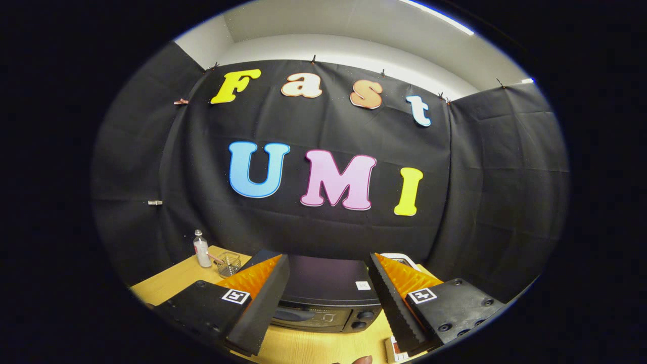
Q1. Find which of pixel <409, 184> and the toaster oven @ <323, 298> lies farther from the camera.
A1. pixel <409, 184>

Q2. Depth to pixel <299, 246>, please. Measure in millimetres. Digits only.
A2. 787

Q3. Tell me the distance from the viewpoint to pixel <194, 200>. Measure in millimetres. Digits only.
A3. 692

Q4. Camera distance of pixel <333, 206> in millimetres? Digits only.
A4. 814

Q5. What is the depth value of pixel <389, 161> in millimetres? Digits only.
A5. 852

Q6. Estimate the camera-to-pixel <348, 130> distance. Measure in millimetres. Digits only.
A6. 823

